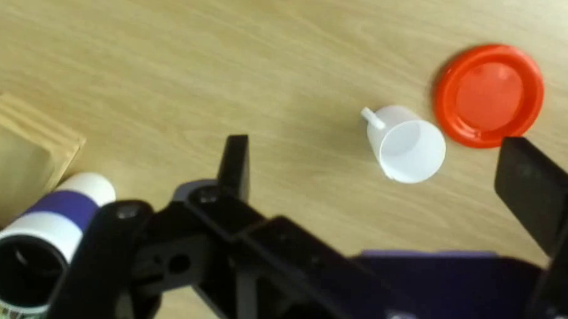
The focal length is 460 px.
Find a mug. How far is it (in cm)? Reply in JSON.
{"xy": [410, 151], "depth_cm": 50.6}
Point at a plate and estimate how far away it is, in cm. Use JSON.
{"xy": [489, 96], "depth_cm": 56.9}
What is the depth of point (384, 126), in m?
0.499
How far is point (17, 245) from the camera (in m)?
0.453
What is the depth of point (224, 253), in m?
0.103
